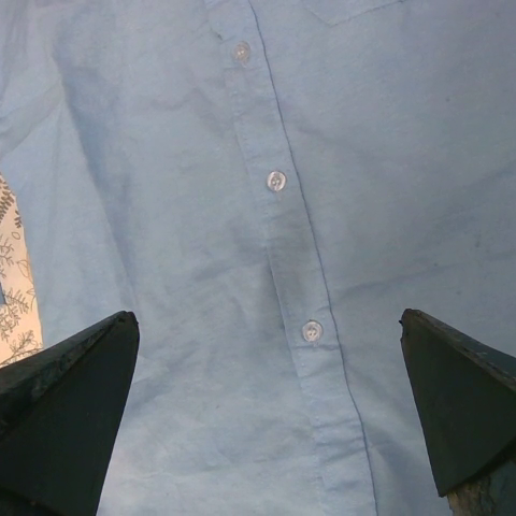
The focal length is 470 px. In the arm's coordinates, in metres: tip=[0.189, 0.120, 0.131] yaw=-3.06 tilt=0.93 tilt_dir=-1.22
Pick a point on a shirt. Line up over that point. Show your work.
Shirt: pixel (296, 167)
Where the gripper would land: (346, 296)
Offset right in the picture ≈ -0.029 m
Offset up in the picture ≈ 0.077 m
Picture right, in the arm's axes = (cos(yaw), sin(yaw)) = (cos(-3.06), sin(-3.06)) = (-0.997, -0.082)
Picture up, in the arm's axes = (-sin(yaw), cos(yaw)) = (0.082, -0.997)
Move = offset right × picture right + offset up × picture up = -0.029 × (-0.997, -0.082) + 0.077 × (0.082, -0.997) = (0.035, -0.074) m
New position = tip + move = (0.189, 0.120) + (0.035, -0.074) = (0.224, 0.046) m
Distance to move = √(0.035² + (-0.074)²) = 0.082 m
Lined up to begin with (within 0.02 m)? 0.082 ≥ 0.02, so no
